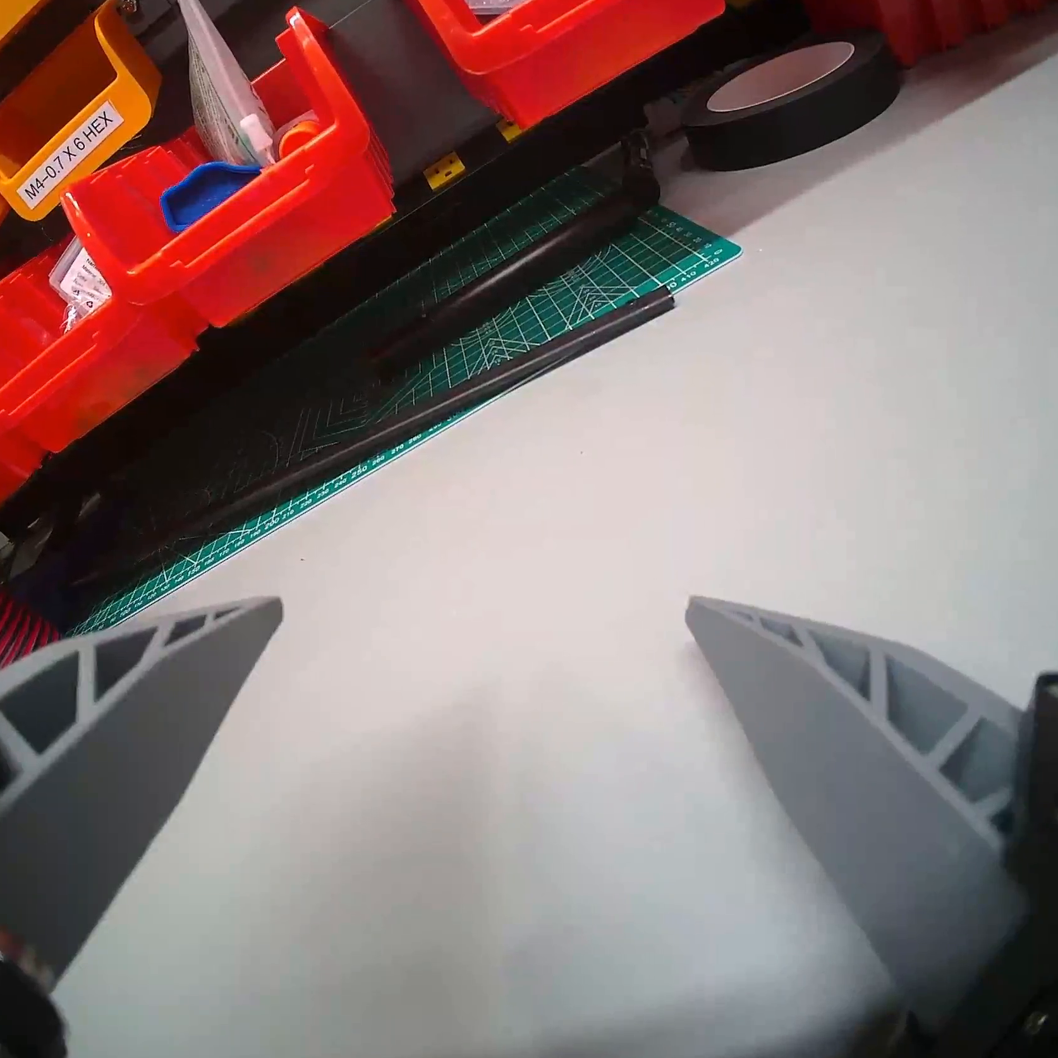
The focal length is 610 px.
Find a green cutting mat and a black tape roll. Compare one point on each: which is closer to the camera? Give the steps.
Green cutting mat: at (461, 337), depth ≈ 31.6 cm
Black tape roll: at (794, 102), depth ≈ 25.7 cm
Compare the depths: 25.7 < 31.6
Closer to the camera: black tape roll
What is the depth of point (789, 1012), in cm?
7.2
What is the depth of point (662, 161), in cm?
35.1
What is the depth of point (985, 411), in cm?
12.7
